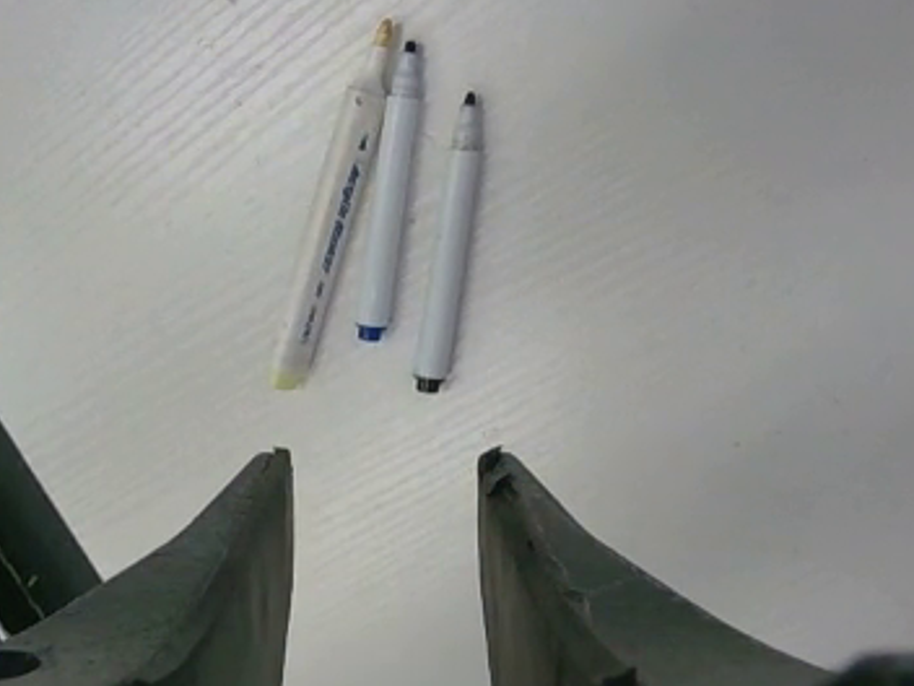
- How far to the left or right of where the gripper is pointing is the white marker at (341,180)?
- 1.4 centimeters left, approximately.
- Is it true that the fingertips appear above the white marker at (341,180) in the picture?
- No.
